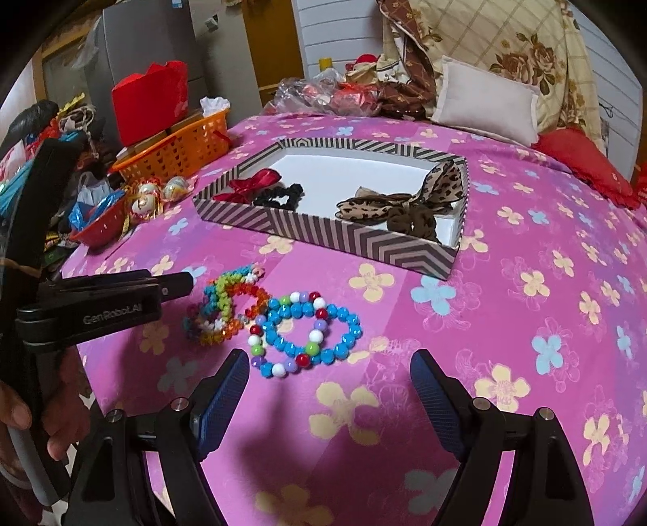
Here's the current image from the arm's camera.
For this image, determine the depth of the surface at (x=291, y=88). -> 28.0 inches
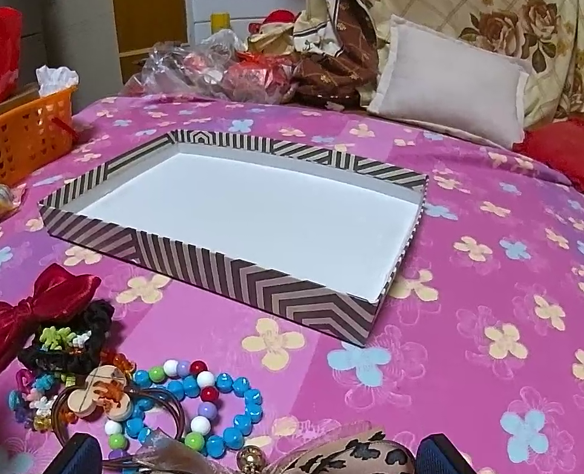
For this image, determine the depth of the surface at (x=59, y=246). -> 12.1 inches
